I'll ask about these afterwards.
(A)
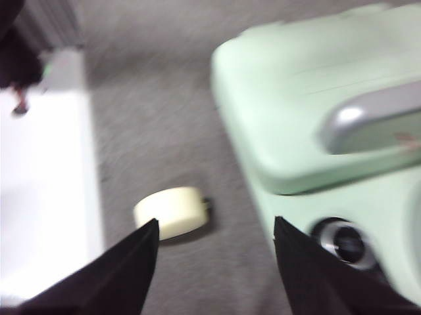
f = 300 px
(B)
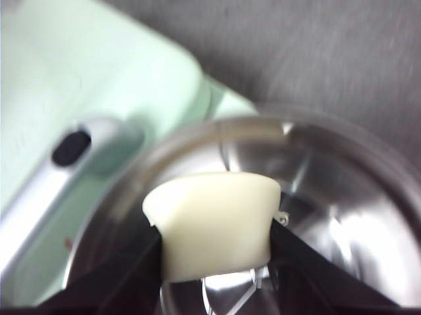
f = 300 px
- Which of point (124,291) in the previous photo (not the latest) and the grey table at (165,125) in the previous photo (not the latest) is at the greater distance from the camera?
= grey table at (165,125) in the previous photo (not the latest)
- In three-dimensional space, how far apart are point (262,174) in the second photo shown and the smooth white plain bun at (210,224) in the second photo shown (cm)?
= 4.9
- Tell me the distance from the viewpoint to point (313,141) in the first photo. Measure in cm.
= 23.1
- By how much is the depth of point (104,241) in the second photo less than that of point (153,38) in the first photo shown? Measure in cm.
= 29.6
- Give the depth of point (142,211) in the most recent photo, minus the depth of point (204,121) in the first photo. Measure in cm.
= -21.2
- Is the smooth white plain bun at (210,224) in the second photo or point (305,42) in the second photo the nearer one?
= smooth white plain bun at (210,224) in the second photo
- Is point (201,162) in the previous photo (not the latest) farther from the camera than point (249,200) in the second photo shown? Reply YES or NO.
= YES
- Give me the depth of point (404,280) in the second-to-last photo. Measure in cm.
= 21.1
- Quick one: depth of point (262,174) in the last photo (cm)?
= 14.2
